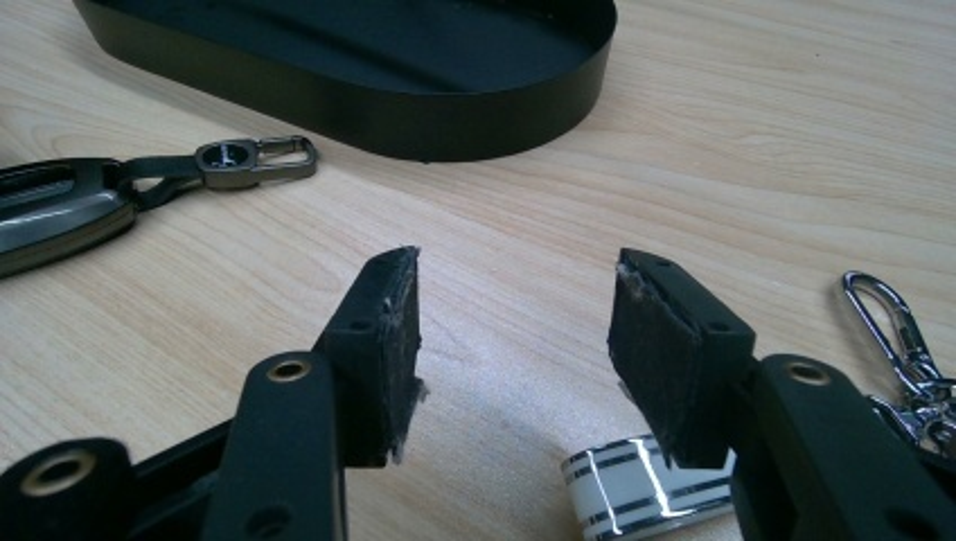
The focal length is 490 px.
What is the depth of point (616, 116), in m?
0.219
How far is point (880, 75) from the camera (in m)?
0.248
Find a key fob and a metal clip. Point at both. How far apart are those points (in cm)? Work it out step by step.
Key fob: pixel (68, 208), depth ≈ 15.7 cm
Metal clip: pixel (244, 163), depth ≈ 18.1 cm
Gap in the image plane ≈ 5.0 cm
Depth gap = 18.1 - 15.7 = 2.4 cm
Straight-line distance = √(gap in the image plane² + depth gap²) = √(5.0² + 2.4²) = 5.5 cm
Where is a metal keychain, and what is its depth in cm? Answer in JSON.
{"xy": [921, 418], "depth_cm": 12.3}
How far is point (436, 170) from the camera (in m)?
0.194
